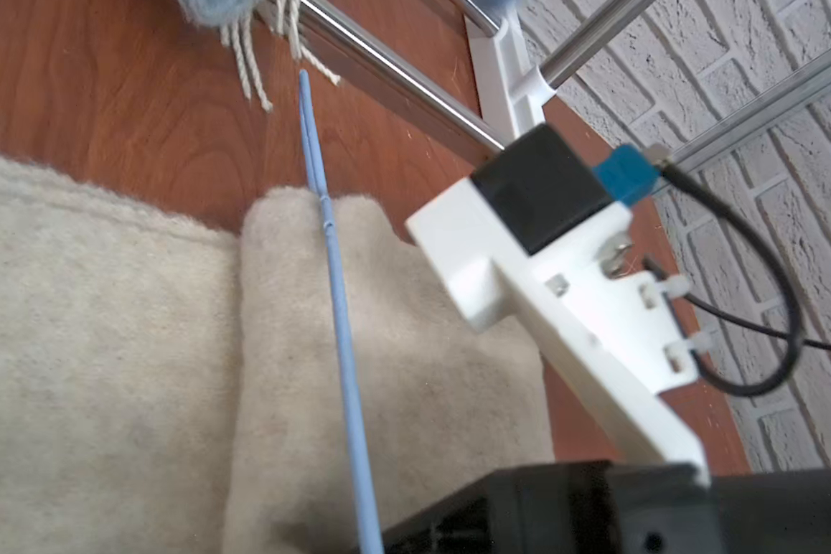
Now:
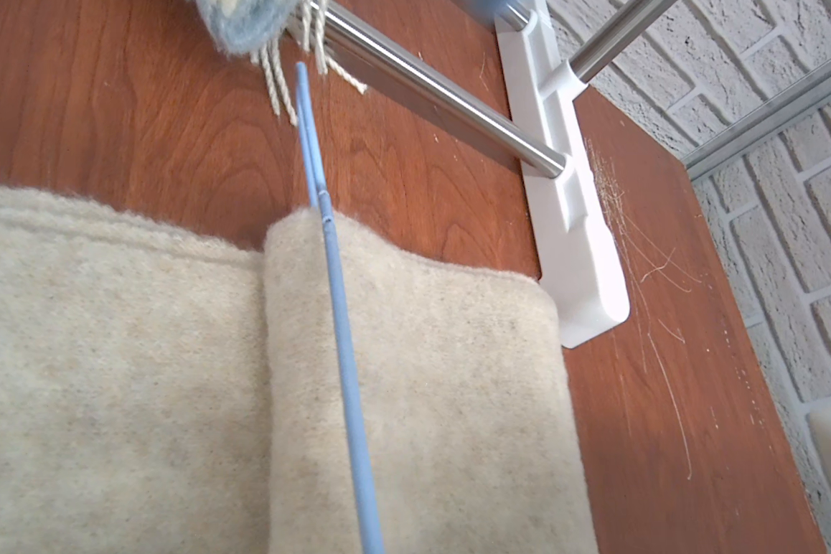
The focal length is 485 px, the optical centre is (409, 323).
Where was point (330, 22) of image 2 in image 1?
[305, 8]
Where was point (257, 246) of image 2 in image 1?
[229, 226]
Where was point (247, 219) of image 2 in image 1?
[216, 200]
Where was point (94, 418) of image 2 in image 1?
[50, 391]
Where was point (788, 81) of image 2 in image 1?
[740, 102]
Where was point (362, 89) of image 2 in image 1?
[336, 80]
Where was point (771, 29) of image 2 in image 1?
[725, 51]
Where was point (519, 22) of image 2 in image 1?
[491, 29]
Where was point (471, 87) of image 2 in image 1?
[445, 86]
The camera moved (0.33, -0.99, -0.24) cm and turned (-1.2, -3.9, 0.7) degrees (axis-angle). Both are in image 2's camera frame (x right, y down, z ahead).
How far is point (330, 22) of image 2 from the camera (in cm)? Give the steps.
Same point in image 1: (305, 8)
Lens distortion: small, but non-square pixels can throw off triangulation
Estimated depth ≈ 25.4 cm
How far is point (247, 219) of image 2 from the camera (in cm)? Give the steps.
Same point in image 1: (216, 200)
Lens distortion: small
Without the rotation = (216, 200) rotated by (1.2, 3.9, -0.7) degrees = (251, 194)
Parallax in y = 194 - 219 = -25 px
Pixels from centre = 194 - 323 = -129 px
Depth = (focal length · move down - pixels from centre · move ahead) / parallax = (485 · (-0.99) - (-129) · (-0.24)) / (-25) = (-480.15 - 30.96) / (-25) = -511.11 / (-25) = 20.4 cm
